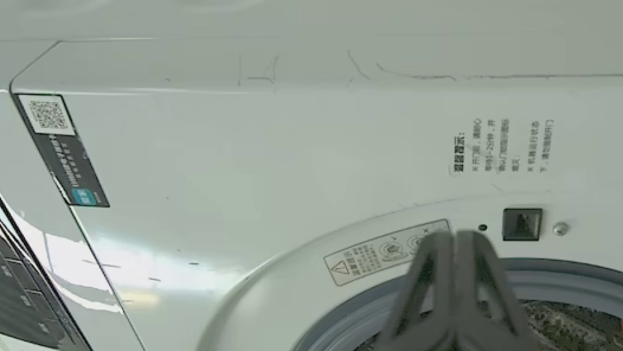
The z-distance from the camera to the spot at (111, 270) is fifteen inches.
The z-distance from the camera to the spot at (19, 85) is twelve inches.
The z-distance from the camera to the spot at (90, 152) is thirteen inches.
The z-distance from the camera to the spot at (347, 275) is fourteen inches.
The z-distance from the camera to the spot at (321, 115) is eleven inches.
